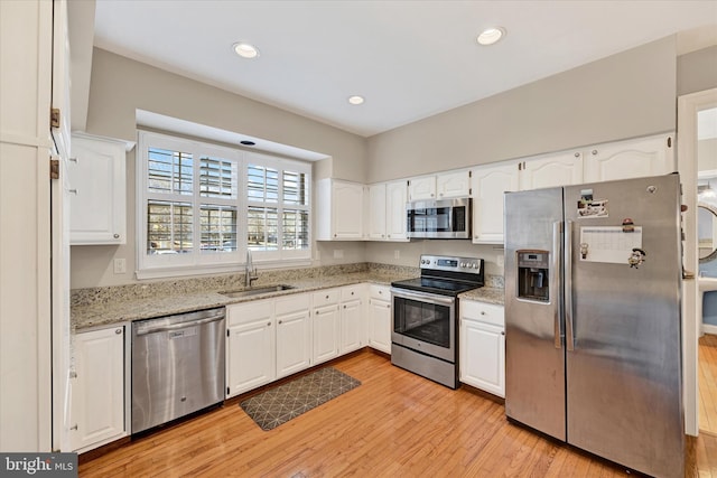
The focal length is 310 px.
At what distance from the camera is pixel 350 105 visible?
3.24m

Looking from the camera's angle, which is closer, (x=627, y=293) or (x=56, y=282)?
(x=56, y=282)

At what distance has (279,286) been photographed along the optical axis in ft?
11.4

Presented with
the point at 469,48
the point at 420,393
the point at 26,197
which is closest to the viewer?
the point at 26,197

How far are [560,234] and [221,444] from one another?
276cm

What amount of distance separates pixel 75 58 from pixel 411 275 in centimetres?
352

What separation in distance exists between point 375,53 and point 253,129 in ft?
4.66

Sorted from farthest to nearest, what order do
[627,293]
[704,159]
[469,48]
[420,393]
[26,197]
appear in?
[704,159] → [420,393] → [469,48] → [627,293] → [26,197]

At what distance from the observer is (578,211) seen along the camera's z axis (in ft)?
6.75

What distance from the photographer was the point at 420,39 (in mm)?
2137

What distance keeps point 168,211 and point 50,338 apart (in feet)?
7.34

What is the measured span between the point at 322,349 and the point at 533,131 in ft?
9.66

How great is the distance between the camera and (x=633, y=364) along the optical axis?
1.86 meters

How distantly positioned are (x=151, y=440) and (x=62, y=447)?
58.7 inches

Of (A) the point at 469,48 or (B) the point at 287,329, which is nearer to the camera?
(A) the point at 469,48

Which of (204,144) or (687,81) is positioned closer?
(687,81)

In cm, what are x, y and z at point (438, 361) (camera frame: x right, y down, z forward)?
(78, 119, 303)

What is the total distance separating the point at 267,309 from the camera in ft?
9.40

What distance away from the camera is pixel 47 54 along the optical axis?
0.89 m

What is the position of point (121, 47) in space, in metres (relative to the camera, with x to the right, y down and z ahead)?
(-1.70, -1.37, 2.22)

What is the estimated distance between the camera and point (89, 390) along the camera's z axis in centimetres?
198

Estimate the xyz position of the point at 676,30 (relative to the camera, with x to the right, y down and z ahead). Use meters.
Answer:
(2.08, -1.36, 2.04)

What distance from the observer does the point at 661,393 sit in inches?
70.2
